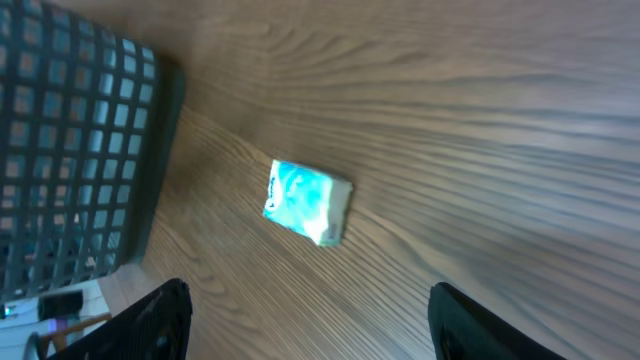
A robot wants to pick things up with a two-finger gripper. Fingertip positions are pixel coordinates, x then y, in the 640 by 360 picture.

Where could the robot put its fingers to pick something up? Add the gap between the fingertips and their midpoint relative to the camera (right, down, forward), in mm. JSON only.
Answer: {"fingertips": [[303, 239], [321, 155]], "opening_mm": 72, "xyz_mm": [-4, 16, 272]}

